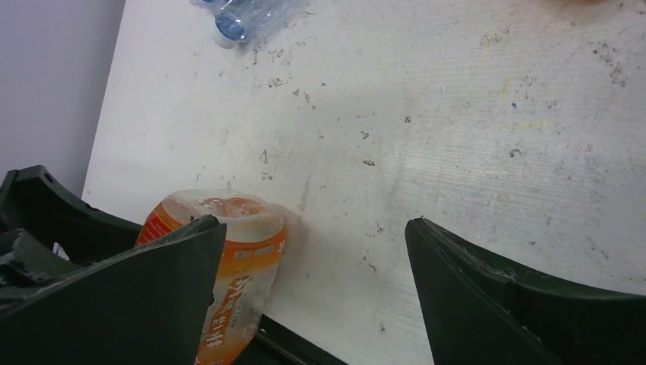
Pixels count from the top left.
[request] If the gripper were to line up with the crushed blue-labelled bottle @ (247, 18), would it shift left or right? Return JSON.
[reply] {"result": "left"}
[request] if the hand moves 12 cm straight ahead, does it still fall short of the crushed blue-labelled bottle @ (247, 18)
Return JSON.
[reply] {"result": true}
